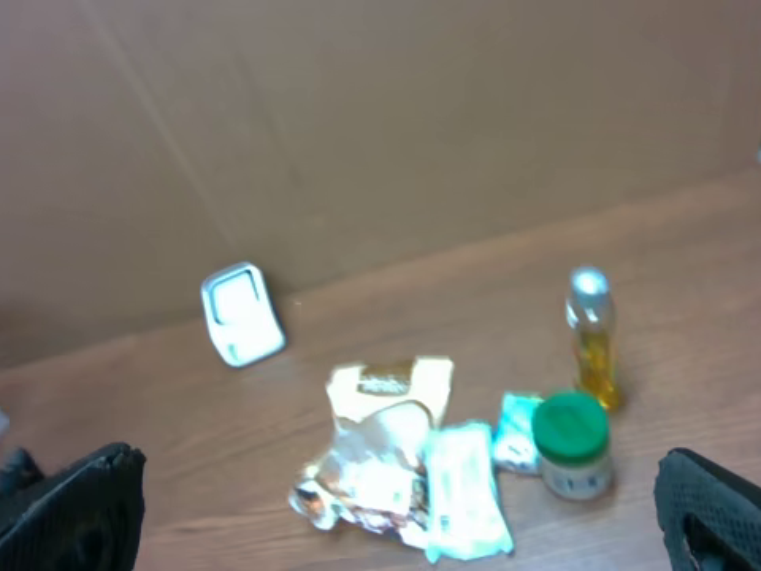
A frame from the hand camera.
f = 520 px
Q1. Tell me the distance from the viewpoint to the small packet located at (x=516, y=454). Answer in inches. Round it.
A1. Close to 20in.

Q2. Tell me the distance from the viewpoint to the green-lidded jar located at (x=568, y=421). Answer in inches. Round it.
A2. Close to 18in.

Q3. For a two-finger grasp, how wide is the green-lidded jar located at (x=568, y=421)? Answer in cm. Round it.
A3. Something like 6cm.

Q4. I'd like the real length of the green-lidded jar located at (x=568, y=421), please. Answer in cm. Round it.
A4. Roughly 10cm.

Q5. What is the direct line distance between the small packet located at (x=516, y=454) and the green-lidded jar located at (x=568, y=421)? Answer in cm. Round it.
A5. I'd say 8cm.

